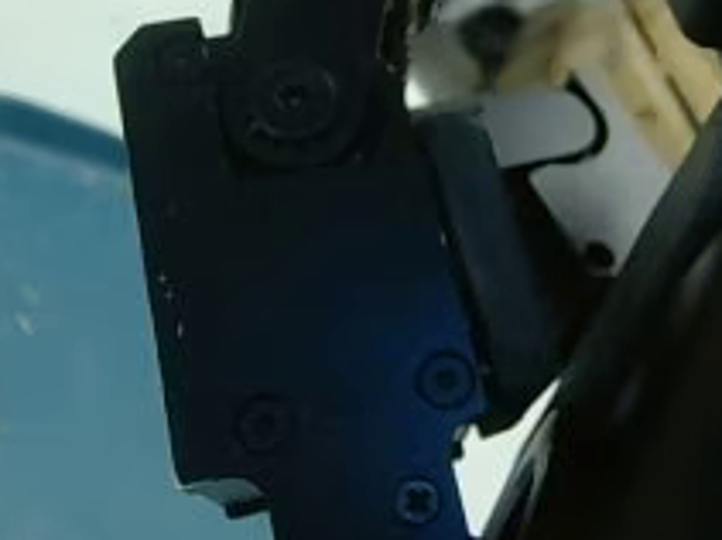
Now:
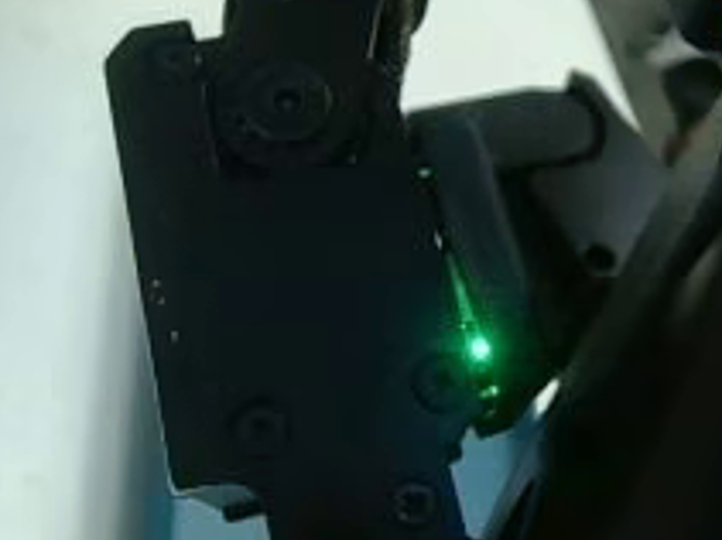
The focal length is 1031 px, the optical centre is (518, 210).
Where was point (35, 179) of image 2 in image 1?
out of view
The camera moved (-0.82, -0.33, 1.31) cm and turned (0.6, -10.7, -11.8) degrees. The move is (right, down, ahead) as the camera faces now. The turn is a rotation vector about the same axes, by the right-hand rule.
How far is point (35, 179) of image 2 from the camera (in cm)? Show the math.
Match in image 1: out of view, so can't triangulate
Depth ≈ 18.9 cm
